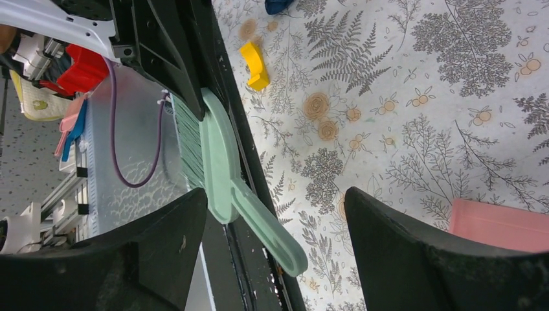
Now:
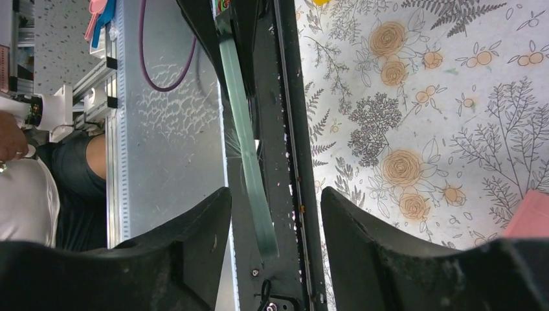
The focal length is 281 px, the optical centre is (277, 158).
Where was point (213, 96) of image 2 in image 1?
[181, 183]
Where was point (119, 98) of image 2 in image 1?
[90, 203]
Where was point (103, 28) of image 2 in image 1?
[73, 143]
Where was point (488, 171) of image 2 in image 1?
[421, 192]
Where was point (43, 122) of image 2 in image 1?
[8, 244]
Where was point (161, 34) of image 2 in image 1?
[128, 137]
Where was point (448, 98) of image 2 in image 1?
[374, 141]
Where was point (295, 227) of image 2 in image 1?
[276, 290]
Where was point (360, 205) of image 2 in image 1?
[329, 252]
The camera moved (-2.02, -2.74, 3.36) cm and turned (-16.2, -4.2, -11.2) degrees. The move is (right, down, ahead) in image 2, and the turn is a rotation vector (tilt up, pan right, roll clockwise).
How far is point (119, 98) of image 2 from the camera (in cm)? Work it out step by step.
Same point in image 1: (90, 203)
Lens distortion: small
With the camera's turn undone = (90, 203) rotated by (16.2, 4.2, 11.2) degrees = (119, 89)
Disparity in y = 89 - 98 = -9 px, too small to triangulate
Depth ~ 71.0 cm
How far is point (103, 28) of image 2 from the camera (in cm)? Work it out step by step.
Same point in image 1: (73, 143)
Lens distortion: small
With the camera's turn undone = (73, 143) rotated by (16.2, 4.2, 11.2) degrees = (104, 24)
Disparity in y = 24 - 28 = -4 px, too small to triangulate
Depth ~ 78.5 cm
